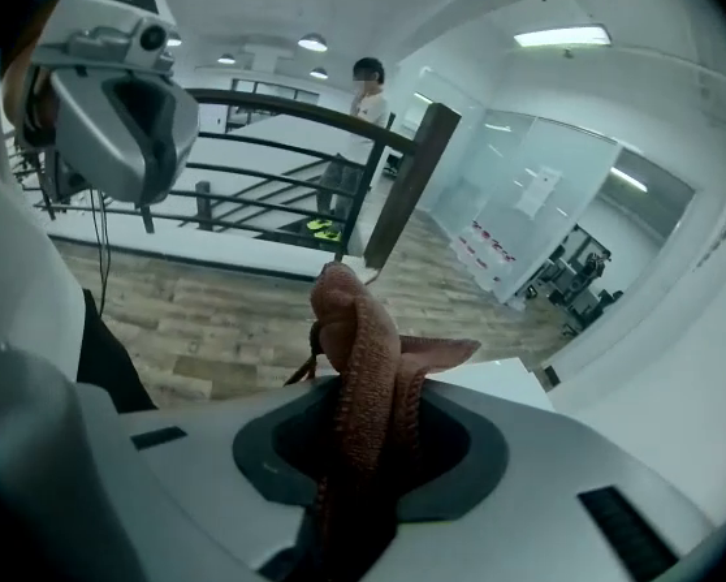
So how far away from us is the cloth located at 364,366 in this picture? [metres] Answer: 0.08 m
How much further from the camera does the spot at 510,205 appear to be than the spot at 228,284? [metres] Answer: 0.99 m
is the spot at 376,374 closer than 0.18 m to the camera
Write 1 for yes and 0 for no. Answer: 1
